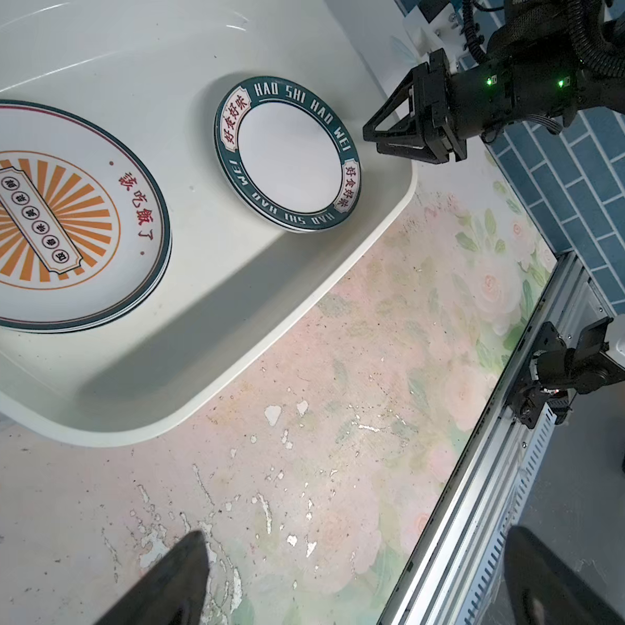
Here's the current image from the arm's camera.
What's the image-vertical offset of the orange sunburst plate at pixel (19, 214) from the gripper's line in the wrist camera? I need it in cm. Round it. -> Around 5 cm up, I think.
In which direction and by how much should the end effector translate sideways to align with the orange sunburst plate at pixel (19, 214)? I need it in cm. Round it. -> Should be 27 cm to the left.
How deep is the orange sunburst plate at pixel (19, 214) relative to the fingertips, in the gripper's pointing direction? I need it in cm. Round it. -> The orange sunburst plate at pixel (19, 214) is 24 cm ahead.
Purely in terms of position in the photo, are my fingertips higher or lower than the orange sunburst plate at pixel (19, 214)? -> The fingertips are lower in the photo.
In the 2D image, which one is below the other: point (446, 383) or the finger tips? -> In the 2D image, the finger tips are below point (446, 383).
